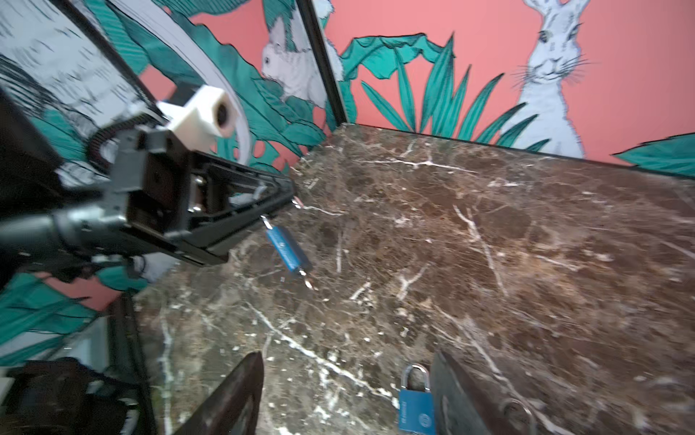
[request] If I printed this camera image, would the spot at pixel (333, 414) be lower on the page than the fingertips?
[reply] yes
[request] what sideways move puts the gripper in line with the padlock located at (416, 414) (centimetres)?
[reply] right: 7.6cm
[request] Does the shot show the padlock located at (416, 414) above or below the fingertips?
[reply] below
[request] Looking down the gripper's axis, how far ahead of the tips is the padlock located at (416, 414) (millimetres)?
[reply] 80mm
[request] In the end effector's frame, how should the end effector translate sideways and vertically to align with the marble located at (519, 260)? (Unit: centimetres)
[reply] right: 24.3cm, then down: 10.2cm
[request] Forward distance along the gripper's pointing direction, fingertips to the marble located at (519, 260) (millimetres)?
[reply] 213mm
